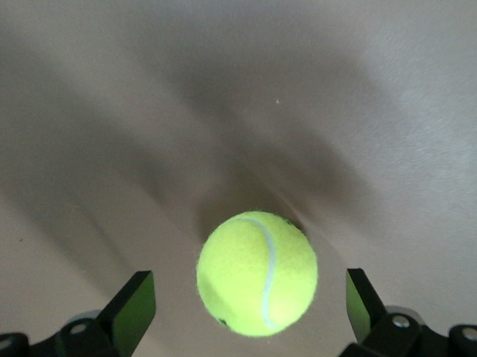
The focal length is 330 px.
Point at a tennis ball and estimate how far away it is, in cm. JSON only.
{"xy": [257, 262], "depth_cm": 15.8}
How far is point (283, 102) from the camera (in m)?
0.192
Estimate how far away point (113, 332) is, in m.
0.113
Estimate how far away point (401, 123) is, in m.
0.182
